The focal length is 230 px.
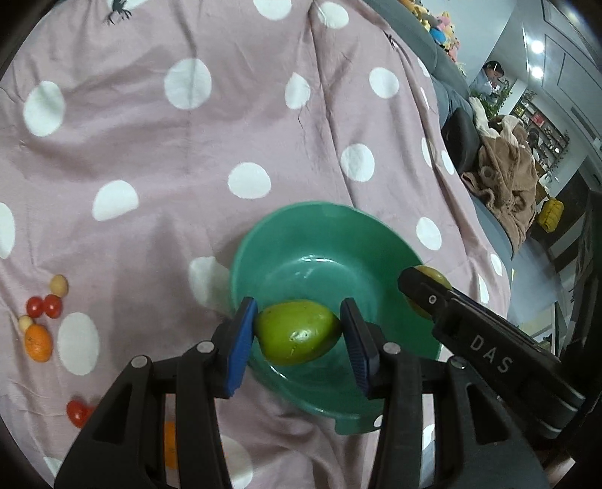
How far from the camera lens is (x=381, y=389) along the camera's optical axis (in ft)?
0.206

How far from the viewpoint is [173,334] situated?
184 mm

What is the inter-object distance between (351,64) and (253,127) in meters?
0.223

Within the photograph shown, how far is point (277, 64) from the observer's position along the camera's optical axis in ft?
0.893

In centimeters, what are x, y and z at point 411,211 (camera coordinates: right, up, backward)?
(20.7, 6.6, -39.7)

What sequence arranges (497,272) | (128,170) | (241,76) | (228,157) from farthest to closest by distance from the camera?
1. (497,272)
2. (228,157)
3. (241,76)
4. (128,170)

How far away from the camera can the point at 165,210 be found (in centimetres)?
23.0

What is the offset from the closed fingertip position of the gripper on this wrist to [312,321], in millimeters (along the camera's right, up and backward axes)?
(5, 1, 30)

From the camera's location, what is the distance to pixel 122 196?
0.230 meters

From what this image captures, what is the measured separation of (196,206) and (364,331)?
0.267m

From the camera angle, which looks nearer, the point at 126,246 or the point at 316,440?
the point at 316,440

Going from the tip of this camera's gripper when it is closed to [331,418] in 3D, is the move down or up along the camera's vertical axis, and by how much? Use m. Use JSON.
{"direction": "down", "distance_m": 0.076}

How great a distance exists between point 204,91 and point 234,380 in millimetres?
315

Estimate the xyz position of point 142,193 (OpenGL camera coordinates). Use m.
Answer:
(-0.212, 0.070, -0.249)

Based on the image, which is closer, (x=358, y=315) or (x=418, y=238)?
(x=358, y=315)

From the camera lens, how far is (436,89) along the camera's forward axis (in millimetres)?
549

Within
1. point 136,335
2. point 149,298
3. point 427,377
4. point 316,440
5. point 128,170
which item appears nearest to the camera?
point 427,377

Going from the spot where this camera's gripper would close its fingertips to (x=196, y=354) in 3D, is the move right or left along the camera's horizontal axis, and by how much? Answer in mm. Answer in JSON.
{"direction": "left", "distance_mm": 37}

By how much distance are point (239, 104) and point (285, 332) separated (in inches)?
12.64

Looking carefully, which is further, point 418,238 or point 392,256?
point 418,238

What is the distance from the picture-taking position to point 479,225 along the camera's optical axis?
499mm

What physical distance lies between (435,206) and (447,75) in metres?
0.847

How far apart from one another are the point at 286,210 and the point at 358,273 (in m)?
0.129

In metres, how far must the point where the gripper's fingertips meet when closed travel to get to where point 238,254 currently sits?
0.068

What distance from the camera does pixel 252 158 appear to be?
0.343 meters

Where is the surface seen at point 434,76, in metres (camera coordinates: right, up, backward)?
(0.553, 0.711, -0.649)

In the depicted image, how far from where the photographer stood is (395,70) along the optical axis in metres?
0.350
